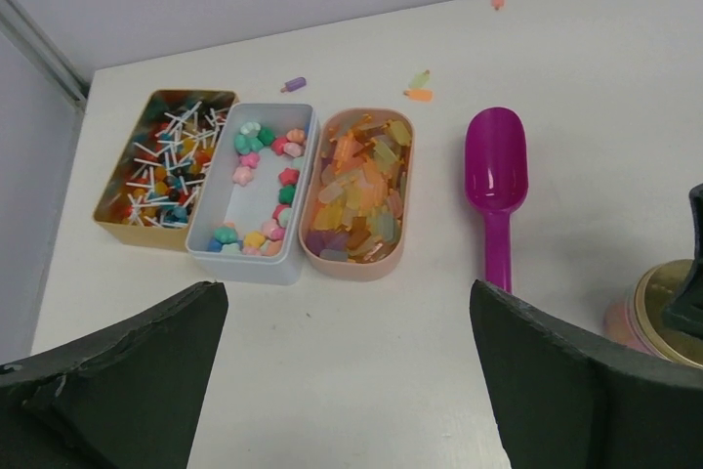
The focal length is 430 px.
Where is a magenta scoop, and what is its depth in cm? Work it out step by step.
Position in the image: (494, 141)
Edges: (469, 199), (523, 199)
Apparent span = 523 - 469 = 54 px
Physical span: about 5.0 cm
Distance = focal length * physical span / apparent span = 430 * 5.0 / 54 = 39.8 cm
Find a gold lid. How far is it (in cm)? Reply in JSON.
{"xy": [683, 349], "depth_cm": 29.6}
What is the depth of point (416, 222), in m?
0.45
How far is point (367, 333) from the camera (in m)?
0.40
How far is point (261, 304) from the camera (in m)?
0.43
